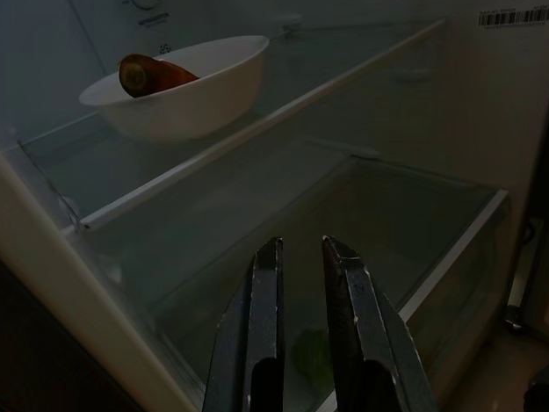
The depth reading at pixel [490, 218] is 0.47 m.
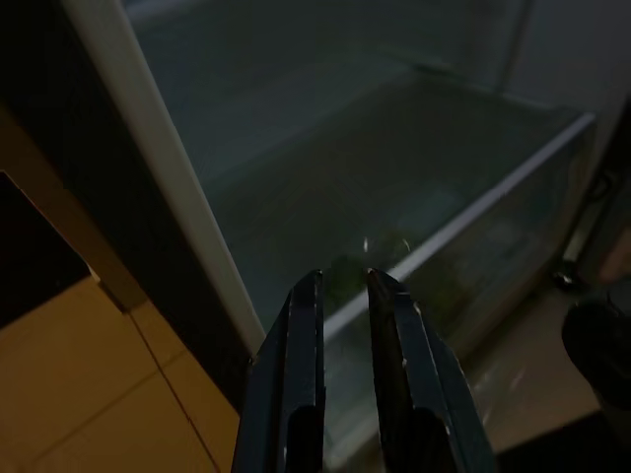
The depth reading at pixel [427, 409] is 0.07 m.
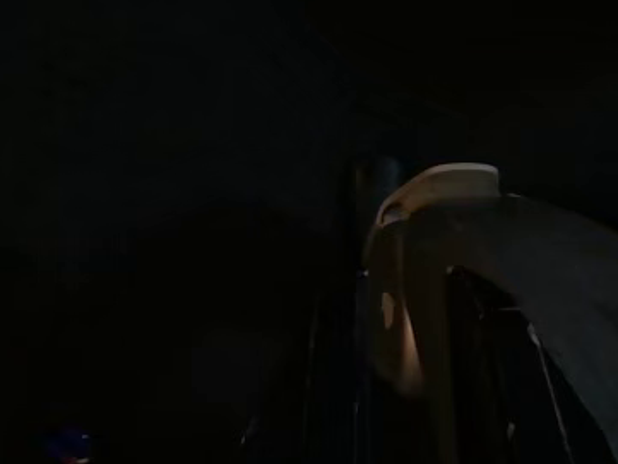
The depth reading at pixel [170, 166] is 0.65 m.
